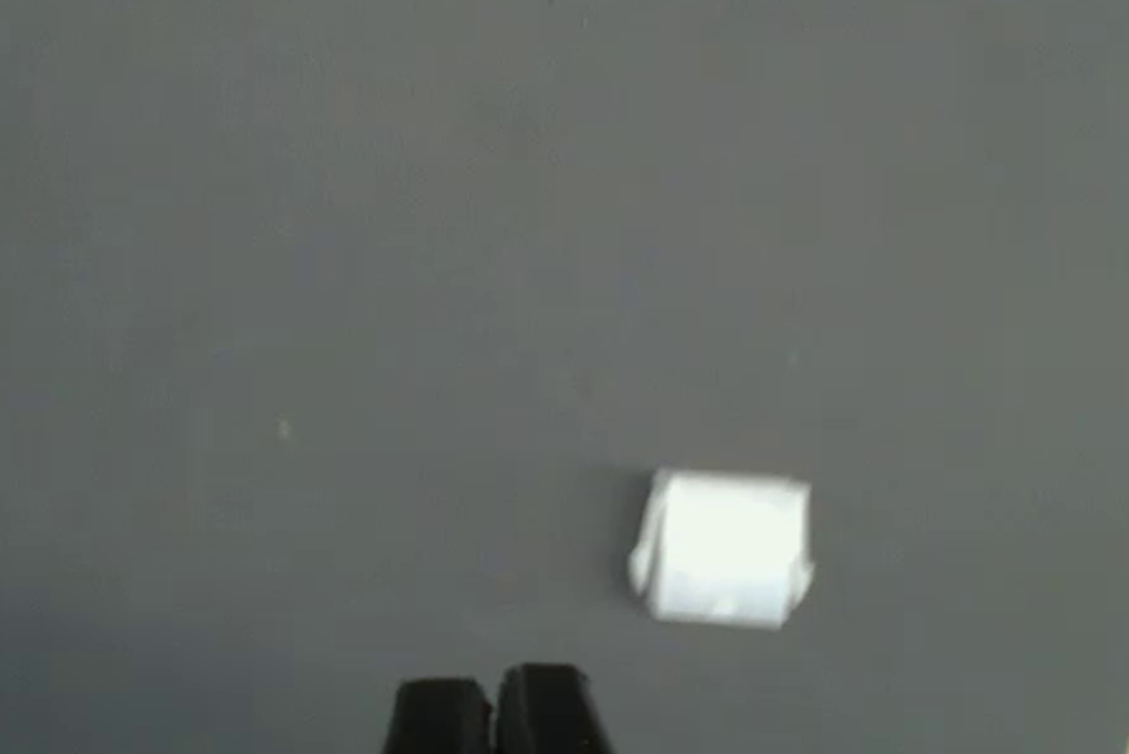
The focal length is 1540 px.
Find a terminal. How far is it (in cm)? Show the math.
Position in the image: (721, 549)
Opposite edges: (636, 542), (808, 555)
Size in pixels = √((808 − 636)² + (555 − 542)²) = 172 px
Actual size ≈ 2.9 cm
Depth = focal length × actual size / size in pixels = 1540 × 2.9 / 172 = 26.0 cm
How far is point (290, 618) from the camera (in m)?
0.267
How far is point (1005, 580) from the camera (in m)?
0.280
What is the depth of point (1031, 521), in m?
0.280
